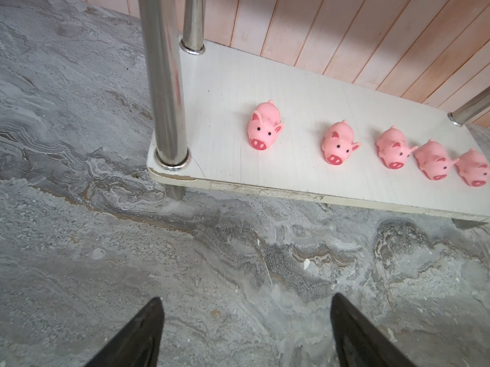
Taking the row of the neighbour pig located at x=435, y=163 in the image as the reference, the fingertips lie below it.
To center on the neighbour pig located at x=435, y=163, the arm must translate right.
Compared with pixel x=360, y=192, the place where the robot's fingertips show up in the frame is lower.
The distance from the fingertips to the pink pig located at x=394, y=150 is 24.1 cm.
